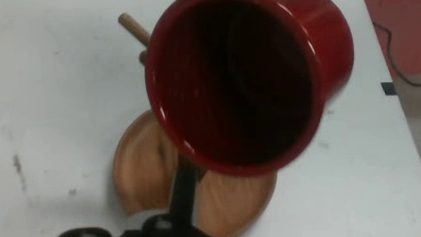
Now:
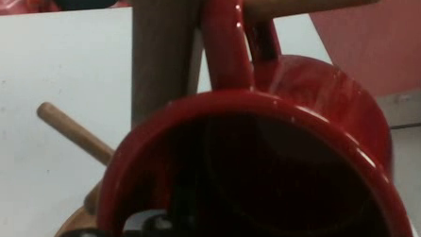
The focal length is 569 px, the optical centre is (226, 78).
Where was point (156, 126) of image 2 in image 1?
[182, 5]
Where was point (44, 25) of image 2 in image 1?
out of view
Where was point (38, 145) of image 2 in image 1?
[122, 65]
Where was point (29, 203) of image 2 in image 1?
[112, 106]
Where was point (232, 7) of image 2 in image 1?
out of view
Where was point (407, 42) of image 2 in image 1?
out of view
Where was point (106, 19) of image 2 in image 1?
out of view
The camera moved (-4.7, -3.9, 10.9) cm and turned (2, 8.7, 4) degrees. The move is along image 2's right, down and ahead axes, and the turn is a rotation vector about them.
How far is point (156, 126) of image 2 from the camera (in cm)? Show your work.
In image 1: (182, 5)
Lens distortion: small
With the camera's turn undone = (182, 5) rotated by (-2, -8.7, -4) degrees = (89, 30)
Disparity in y = 30 − 126 = -96 px
Pixels from centre = 30 − 78 = -48 px
Depth = (focal length × move down − pixels from centre × move ahead) / disparity = (569 × (-3.9) − (-48) × 10.9) / (-96) = (-2219.1 − (-523.2)) / (-96) = -1695.9 / (-96) = 17.7 cm
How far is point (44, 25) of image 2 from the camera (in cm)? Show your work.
In image 1: out of view, so can't triangulate
Depth ≈ 58.3 cm
